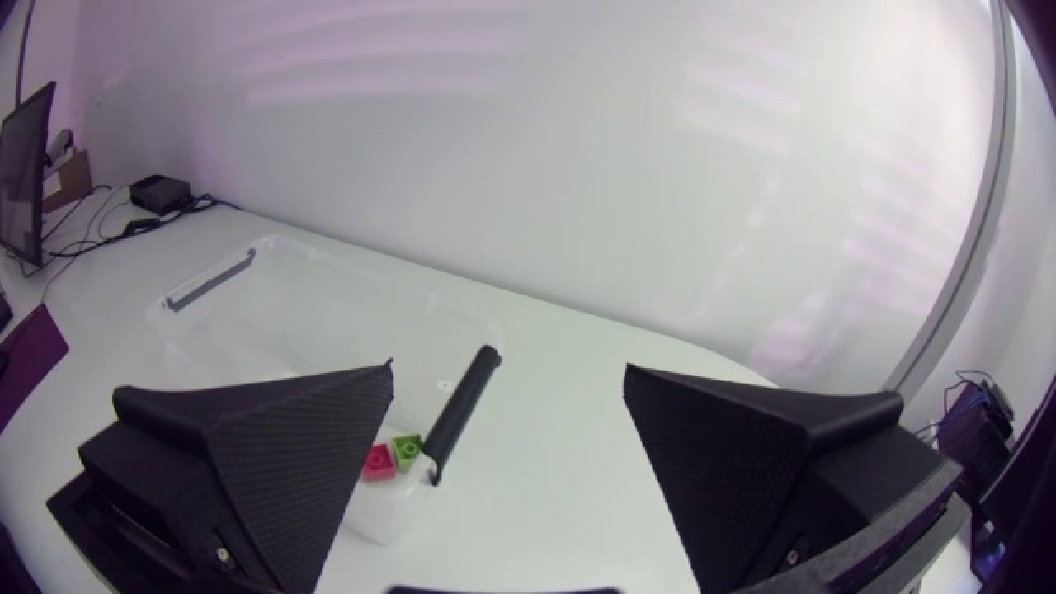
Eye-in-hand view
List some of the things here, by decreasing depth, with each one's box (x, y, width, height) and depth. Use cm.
- clear plastic bin: [147, 236, 356, 201]; 37.3 cm
- green toy block: [391, 434, 31, 38]; 33.7 cm
- red toy block: [361, 444, 35, 36]; 32.0 cm

